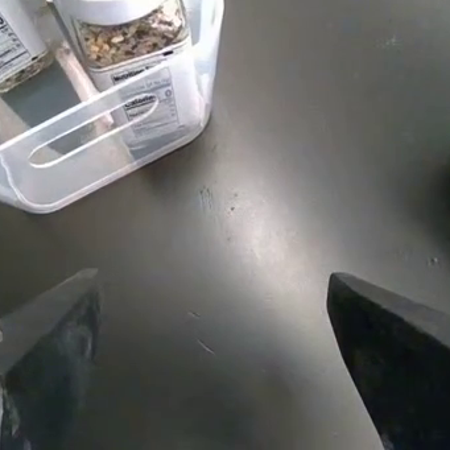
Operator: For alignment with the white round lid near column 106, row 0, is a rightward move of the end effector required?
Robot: No.
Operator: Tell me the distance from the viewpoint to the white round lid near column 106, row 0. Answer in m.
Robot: Approximately 0.135 m.
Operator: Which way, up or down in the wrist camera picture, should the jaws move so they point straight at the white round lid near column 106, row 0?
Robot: Up from the camera's view.
